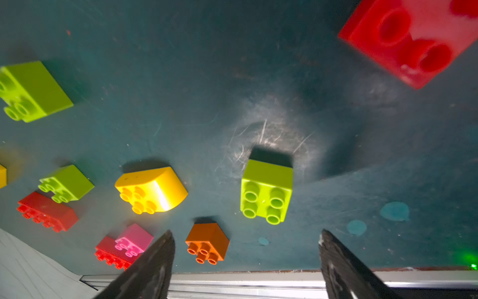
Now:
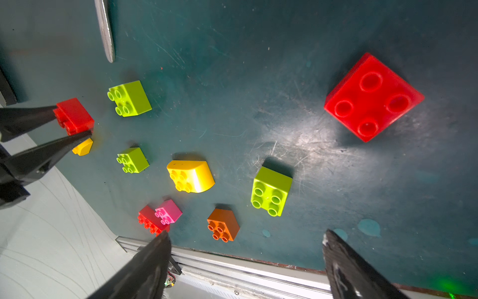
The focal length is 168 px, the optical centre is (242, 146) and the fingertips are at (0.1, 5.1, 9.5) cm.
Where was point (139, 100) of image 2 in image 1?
[47, 92]
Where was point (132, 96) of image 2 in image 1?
[29, 87]
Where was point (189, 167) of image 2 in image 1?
[147, 179]
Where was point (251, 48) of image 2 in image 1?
out of view
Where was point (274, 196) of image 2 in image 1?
[274, 198]
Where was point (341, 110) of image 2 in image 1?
[389, 31]
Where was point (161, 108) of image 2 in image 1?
[87, 101]
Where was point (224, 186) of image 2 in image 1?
[201, 195]
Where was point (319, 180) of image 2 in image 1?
[330, 164]
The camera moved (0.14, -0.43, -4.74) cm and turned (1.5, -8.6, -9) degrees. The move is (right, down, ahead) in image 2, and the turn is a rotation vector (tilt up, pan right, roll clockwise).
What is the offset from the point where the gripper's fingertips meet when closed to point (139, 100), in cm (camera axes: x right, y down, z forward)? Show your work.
Same point in image 1: (47, 92)
Lens distortion: small
Corrected for the turn = (47, 92) rotated by (-1.5, 8.6, 9) degrees = (107, 80)
Parallax in x = 107 - 139 = -32 px
Pixels from centre = 107 - 242 = -135 px
Depth = (focal length * move right - pixels from centre * move ahead) / parallax = (168 * 0.14 - (-135) * (-4.74)) / (-32) = (23.52 - 639.9) / (-32) = -616.38 / (-32) = 19.3 cm
Right of the camera ≈ -11.9 cm
Down from the camera ≈ -5.0 cm
From the fingertips = (right, down, depth) - fingertips = (-11.9, -5.0, 19.3) - (0.1, 5.1, 9.5) = (-12.0, -10.1, 9.8) cm
Between the fingers? no
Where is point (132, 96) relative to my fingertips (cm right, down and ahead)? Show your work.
Same point in image 1: (29, 87)
Lens distortion: small
Corrected for the turn = (29, 87) rotated by (-1.5, 8.6, 9) degrees = (95, 75)
Parallax in x = 95 - 132 = -37 px
Pixels from centre = 95 - 242 = -147 px
Depth = (focal length * move right - pixels from centre * move ahead) / parallax = (168 * 0.14 - (-147) * (-4.74)) / (-37) = (23.52 - 696.78) / (-37) = -673.26 / (-37) = 18.2 cm
Right of the camera ≈ -12.0 cm
Down from the camera ≈ -5.1 cm
From the fingertips = (right, down, depth) - fingertips = (-12.0, -5.1, 18.2) - (0.1, 5.1, 9.5) = (-12.1, -10.2, 8.7) cm
Between the fingers? no
